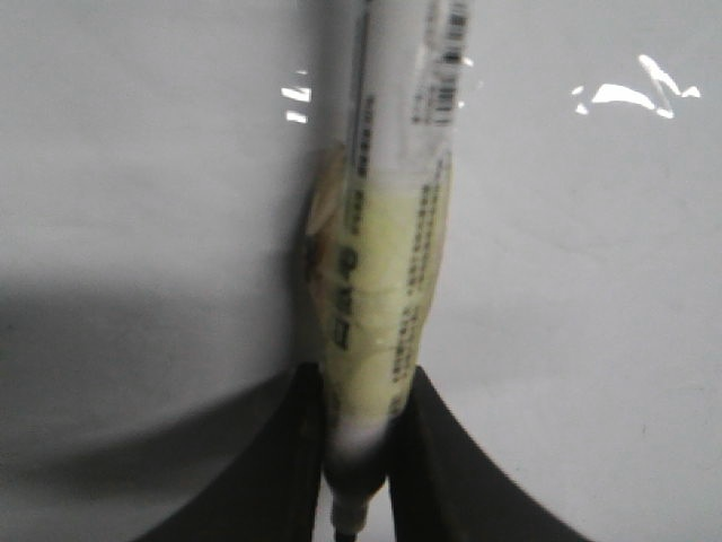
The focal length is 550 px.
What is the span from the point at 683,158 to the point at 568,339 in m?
0.048

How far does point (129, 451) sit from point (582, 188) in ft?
0.370

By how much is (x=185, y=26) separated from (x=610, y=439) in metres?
0.143

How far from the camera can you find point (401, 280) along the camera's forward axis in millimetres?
87

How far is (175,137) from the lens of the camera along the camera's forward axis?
9.9 cm

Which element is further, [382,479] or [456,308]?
[456,308]

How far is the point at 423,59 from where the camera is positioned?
0.250 ft

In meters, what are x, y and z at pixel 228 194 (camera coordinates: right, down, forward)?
(-0.025, -0.010, 0.105)

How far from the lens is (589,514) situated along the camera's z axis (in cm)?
16.1

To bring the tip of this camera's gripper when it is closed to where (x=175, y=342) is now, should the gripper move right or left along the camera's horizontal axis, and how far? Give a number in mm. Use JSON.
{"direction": "left", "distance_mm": 37}

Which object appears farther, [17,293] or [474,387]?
[474,387]

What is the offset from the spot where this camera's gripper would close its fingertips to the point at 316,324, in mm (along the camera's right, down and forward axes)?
(-9, -17, 2)

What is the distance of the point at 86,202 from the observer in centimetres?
10.0

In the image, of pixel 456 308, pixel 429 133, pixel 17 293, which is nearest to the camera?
pixel 429 133

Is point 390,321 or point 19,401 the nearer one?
point 390,321

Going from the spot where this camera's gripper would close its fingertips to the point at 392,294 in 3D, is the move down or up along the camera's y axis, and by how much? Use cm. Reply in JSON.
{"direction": "up", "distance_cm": 2.6}

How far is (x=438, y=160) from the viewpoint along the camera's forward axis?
84 mm

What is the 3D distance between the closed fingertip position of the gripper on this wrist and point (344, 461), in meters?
0.017

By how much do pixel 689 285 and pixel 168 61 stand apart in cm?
12.8

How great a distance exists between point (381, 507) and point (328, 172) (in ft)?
0.295

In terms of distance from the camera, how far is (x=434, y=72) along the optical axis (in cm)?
7.8

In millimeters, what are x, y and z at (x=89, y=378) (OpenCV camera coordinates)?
(-54, 26, 112)

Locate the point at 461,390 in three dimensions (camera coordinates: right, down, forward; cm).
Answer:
(2.4, 3.4, 13.4)

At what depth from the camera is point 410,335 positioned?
0.306 feet

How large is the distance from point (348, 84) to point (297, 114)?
1.1 cm

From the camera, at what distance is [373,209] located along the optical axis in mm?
83

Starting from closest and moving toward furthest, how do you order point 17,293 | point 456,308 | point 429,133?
point 429,133
point 17,293
point 456,308
